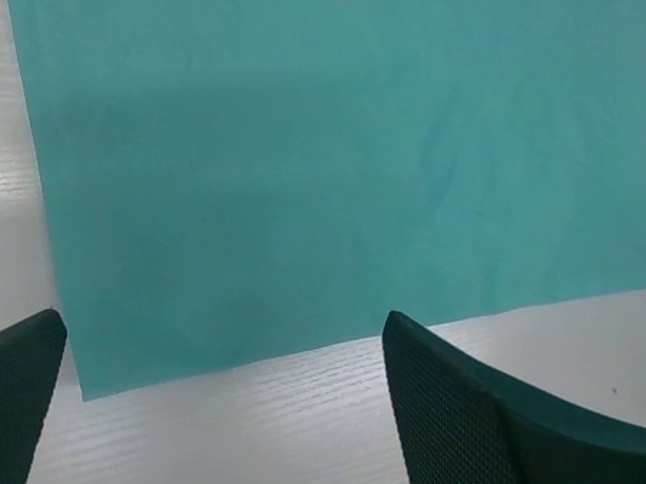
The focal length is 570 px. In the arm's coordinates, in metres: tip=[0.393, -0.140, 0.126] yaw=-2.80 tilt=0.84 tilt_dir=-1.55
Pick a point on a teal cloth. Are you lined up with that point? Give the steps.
Teal cloth: pixel (307, 129)
Where the gripper would land if it went straight down: (148, 271)
Gap right in the picture ≈ 0.076 m
Gap up in the picture ≈ 0.067 m
Picture right, in the arm's axes = (cos(yaw), sin(yaw)) = (cos(-2.80), sin(-2.80)) = (-0.942, -0.335)
Picture up, in the arm's axes = (-sin(yaw), cos(yaw)) = (0.335, -0.942)
Move = gap right × picture right + gap up × picture up = 0.076 × (-0.942, -0.335) + 0.067 × (0.335, -0.942) = (-0.049, -0.089) m
New position = tip + move = (0.393, -0.140) + (-0.049, -0.089) = (0.344, -0.229) m
Distance to move = √((-0.049)² + (-0.089)²) = 0.102 m
Lined up (within 0.02 m)? 0.102 ≥ 0.02, so no
